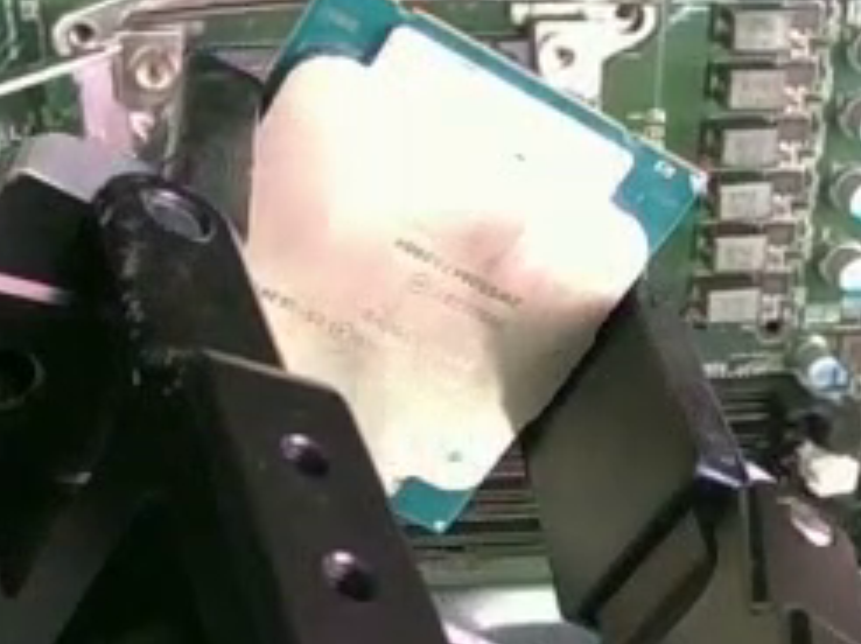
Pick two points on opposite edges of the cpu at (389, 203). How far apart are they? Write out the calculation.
Actual size: about 4.5 cm
Opposite edges: (264, 91), (572, 366)
Size in the image = sqrt((572 - 264)^2 + (366 - 91)^2) = 413 px
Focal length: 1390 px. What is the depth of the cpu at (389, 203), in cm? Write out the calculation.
Depth = focal length * actual size / size in the image = 1390 * 4.5 / 413 = 15.1 cm
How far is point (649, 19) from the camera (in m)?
0.241
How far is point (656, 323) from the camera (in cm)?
14.2
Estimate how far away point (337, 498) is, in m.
0.085
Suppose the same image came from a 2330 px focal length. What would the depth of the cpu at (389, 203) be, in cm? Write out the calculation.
Depth = focal length * actual size / size in the image = 2330 * 4.5 / 413 = 25.4 cm
